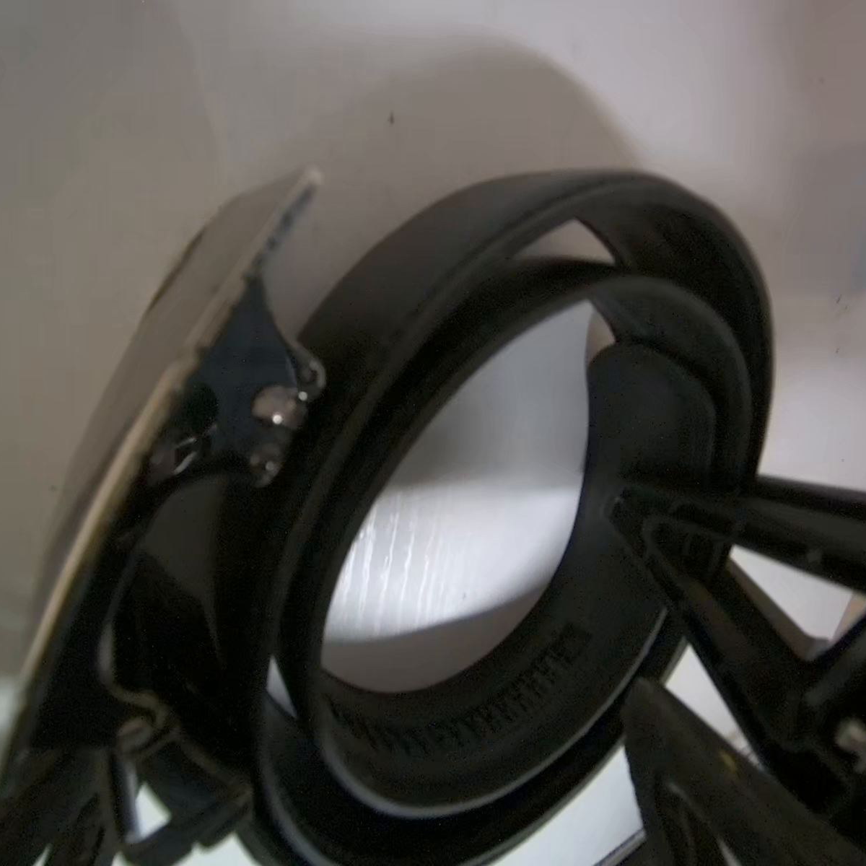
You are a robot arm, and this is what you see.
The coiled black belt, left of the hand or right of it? right
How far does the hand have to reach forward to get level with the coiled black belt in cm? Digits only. 2.0
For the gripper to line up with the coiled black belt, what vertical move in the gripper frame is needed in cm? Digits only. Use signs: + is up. -4.5
